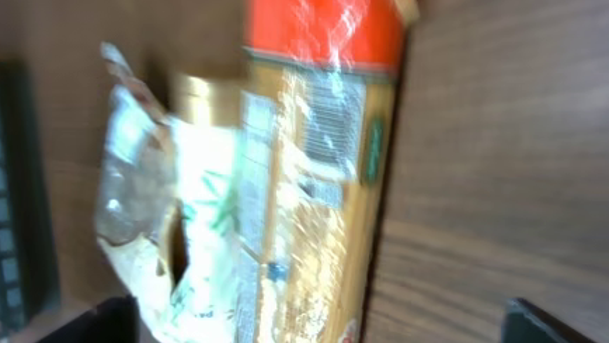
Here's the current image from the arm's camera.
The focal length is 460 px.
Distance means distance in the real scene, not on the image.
**Can you estimate how far point (498, 204) is from point (452, 78)?**
5.6 cm

**From this vantage point, how far off is point (498, 204)?**
18.3 cm

**What's the length of the vector from point (382, 263) to point (490, 65)?**
10.7 cm

**Point (240, 17): more than 10 cm from the lens or not?**
yes

